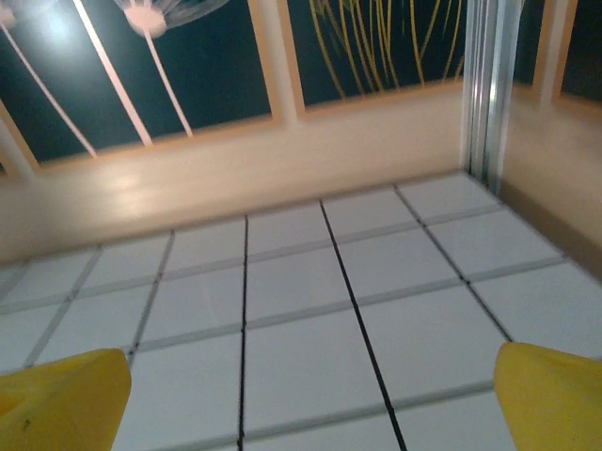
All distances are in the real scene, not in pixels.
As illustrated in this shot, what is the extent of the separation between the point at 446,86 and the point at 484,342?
346 millimetres

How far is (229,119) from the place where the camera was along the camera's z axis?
18.56 inches

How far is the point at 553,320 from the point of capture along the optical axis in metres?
0.279

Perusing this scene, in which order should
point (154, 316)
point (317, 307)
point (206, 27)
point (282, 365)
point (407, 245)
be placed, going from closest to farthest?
1. point (282, 365)
2. point (317, 307)
3. point (154, 316)
4. point (407, 245)
5. point (206, 27)

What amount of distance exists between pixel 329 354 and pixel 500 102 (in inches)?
15.29

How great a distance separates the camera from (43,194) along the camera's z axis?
0.488 m

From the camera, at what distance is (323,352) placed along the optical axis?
0.954 feet

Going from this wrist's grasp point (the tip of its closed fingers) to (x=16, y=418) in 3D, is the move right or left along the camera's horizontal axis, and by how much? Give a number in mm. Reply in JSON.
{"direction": "left", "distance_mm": 50}

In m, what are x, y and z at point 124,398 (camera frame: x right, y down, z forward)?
(-0.044, 0.043, 0.093)

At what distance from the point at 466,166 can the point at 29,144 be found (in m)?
0.580

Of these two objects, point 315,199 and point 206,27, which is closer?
point 206,27

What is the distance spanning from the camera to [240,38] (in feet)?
1.410

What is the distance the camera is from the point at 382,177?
530 millimetres

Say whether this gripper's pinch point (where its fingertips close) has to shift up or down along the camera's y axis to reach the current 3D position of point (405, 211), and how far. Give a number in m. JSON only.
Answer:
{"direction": "up", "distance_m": 0.055}

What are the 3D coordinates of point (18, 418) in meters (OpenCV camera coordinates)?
(-0.048, 0.032, 0.062)

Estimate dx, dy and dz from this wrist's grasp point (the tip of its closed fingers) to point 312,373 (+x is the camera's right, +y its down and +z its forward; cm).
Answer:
(0.7, 7.3, 18.3)

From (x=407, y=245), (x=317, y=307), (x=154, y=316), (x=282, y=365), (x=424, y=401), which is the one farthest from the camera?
(x=407, y=245)

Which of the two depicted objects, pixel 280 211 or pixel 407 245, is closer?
pixel 407 245

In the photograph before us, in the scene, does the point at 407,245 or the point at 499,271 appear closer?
the point at 499,271

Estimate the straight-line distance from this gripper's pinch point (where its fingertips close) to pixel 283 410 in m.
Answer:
0.186

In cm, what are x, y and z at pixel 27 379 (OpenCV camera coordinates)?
(-5.6, 3.0, 7.5)

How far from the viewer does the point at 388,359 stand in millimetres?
275

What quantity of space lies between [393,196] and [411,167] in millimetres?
78

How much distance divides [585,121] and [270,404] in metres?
0.385

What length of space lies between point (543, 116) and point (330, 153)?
0.250 m

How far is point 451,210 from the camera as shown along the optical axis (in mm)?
429

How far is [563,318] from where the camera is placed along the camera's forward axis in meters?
0.279
